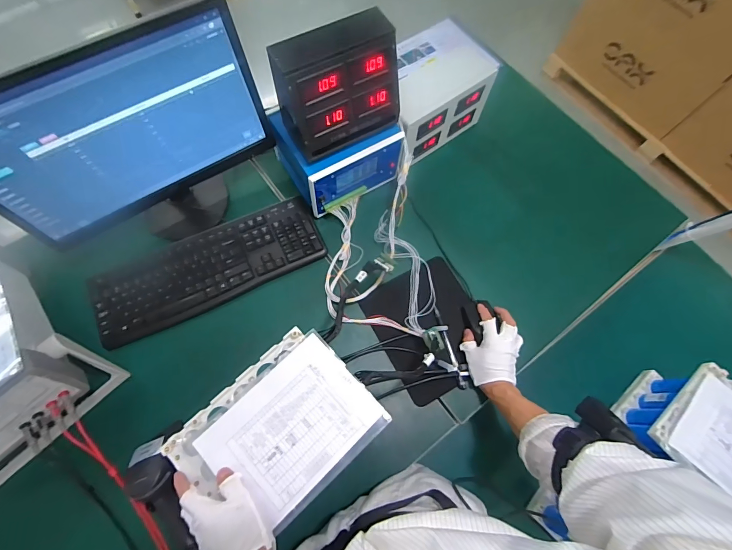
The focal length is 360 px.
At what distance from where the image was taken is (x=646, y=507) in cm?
32.3

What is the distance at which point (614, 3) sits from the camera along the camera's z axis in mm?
1487

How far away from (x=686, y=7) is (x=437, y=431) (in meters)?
1.74

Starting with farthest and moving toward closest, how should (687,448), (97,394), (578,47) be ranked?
1. (578,47)
2. (97,394)
3. (687,448)

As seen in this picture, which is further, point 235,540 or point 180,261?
point 180,261

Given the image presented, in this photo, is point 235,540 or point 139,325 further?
point 139,325

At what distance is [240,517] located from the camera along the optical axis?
0.41m

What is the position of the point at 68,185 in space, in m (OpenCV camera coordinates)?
(-0.470, -0.142, 0.578)

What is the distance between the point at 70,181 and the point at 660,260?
1.20m

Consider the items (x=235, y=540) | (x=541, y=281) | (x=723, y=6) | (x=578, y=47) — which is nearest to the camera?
(x=235, y=540)

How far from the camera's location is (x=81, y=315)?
2.202 feet

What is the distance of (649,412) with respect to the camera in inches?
26.89

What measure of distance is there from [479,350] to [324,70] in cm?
52.2

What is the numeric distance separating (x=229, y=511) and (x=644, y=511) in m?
0.42

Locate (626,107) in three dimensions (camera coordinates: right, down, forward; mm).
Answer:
(1195, -768, 1671)

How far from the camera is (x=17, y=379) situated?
1.569 ft

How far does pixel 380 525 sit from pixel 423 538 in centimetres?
7.5

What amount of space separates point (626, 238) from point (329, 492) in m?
0.78

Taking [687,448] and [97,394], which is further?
[97,394]

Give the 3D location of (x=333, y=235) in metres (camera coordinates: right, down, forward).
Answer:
(-0.067, -0.081, 0.755)

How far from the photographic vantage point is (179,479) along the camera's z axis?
1.533ft

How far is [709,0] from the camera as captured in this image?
4.050 feet

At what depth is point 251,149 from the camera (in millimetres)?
736
